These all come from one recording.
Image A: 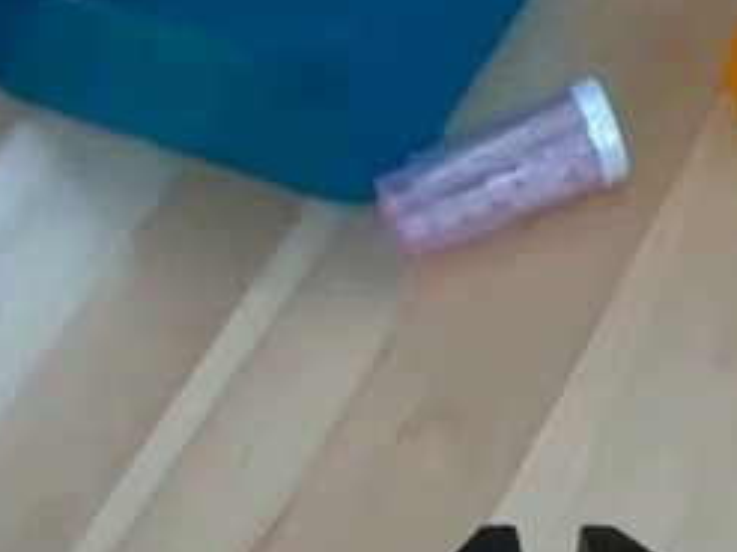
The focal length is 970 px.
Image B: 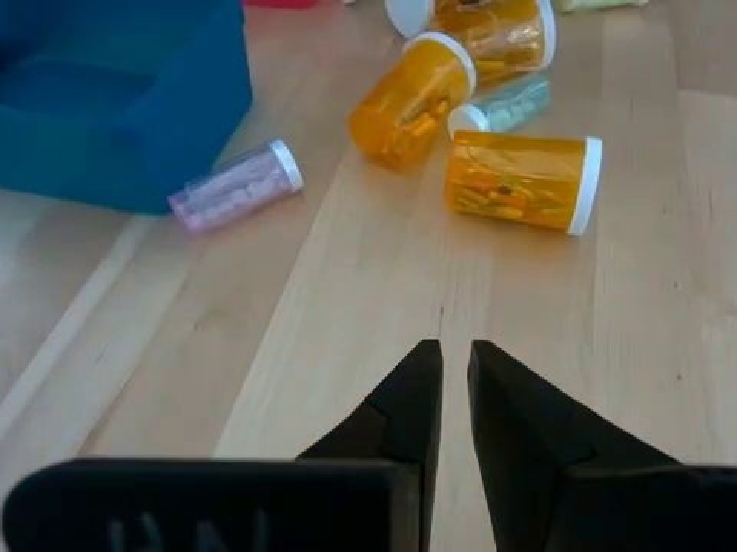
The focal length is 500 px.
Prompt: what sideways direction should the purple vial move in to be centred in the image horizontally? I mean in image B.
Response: right

